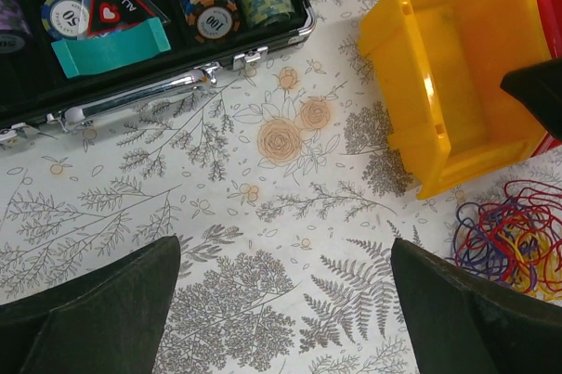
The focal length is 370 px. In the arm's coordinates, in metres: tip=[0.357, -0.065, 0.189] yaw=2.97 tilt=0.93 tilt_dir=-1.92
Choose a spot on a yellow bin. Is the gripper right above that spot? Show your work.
Yellow bin: pixel (441, 37)
Going straight down, the gripper lands at: (242, 229)
Gap right in the image ≈ 0.187 m
Gap up in the image ≈ 0.186 m
Image right, in the arm's axes = (cos(yaw), sin(yaw)) = (cos(2.97), sin(2.97)) = (-0.985, 0.171)
Image up, in the arm's axes = (-sin(yaw), cos(yaw)) = (-0.171, -0.985)
Move = gap right × image right + gap up × image up = 0.187 × (-0.985, 0.171) + 0.186 × (-0.171, -0.985) = (-0.216, -0.151) m
New position = tip + move = (0.357, -0.065) + (-0.216, -0.151) = (0.141, -0.216) m
Distance to move = √((-0.216)² + (-0.151)²) = 0.264 m
Lined up (within 0.02 m)? 0.264 ≥ 0.02, so no
